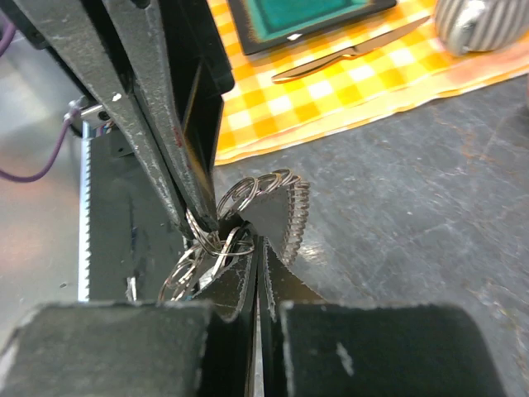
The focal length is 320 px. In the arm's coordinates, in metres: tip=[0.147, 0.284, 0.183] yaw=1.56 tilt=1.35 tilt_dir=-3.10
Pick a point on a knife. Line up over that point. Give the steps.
Knife: at (350, 53)
Going straight down, the gripper lands at: (295, 305)
Offset right in the image ≈ 0.086 m
Offset up in the image ≈ 0.300 m
Image right, in the arm's axes = (cos(yaw), sin(yaw)) = (cos(1.56), sin(1.56)) = (0.011, 1.000)
Image up, in the arm's axes = (-sin(yaw), cos(yaw)) = (-1.000, 0.011)
Move = offset right · image right + offset up · image up = 0.086 · (0.011, 1.000) + 0.300 · (-1.000, 0.011) = (-0.299, 0.089) m
New position = tip + move = (0.147, 0.284) + (-0.299, 0.089) = (-0.152, 0.373) m
Length of the move = √((-0.299)² + 0.089²) = 0.312 m
Already lined up (within 0.02 m)? 0.312 ≥ 0.02, so no
